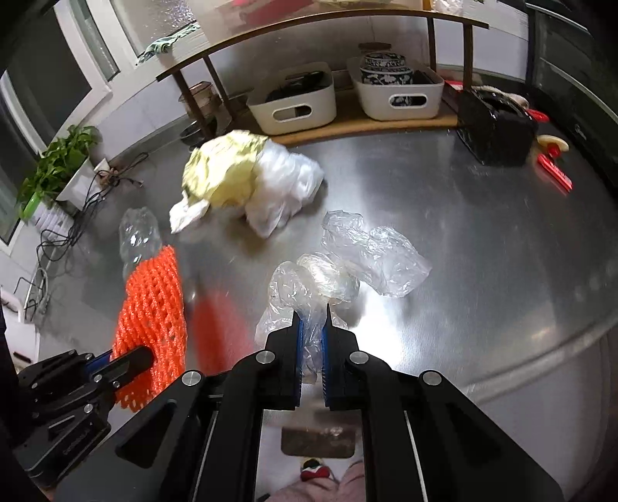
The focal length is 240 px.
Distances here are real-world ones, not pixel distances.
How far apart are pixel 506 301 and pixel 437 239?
94mm

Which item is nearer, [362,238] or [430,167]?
[362,238]

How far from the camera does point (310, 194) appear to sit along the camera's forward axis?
0.773 feet

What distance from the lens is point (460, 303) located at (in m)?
0.170

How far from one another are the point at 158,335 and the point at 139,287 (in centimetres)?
5.5

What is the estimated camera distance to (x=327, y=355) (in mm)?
82

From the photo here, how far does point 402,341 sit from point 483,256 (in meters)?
0.116

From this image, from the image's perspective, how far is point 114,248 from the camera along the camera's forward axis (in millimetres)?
340

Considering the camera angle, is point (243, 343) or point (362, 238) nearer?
point (362, 238)

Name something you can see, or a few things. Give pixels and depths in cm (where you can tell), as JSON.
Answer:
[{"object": "crumpled clear plastic bag", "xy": [304, 293]}, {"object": "wooden shelf", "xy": [367, 123], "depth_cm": 32.4}]

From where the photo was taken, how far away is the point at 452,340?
0.514 feet

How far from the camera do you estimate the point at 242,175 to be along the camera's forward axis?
19.9cm

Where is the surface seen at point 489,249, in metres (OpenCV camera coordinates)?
(0.180, -0.004, 0.185)

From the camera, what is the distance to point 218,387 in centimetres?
6.5

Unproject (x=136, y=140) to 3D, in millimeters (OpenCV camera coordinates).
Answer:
(-521, -344, 521)

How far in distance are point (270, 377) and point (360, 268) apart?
6.8cm

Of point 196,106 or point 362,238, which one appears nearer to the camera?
point 362,238

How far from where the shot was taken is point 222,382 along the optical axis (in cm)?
6.7
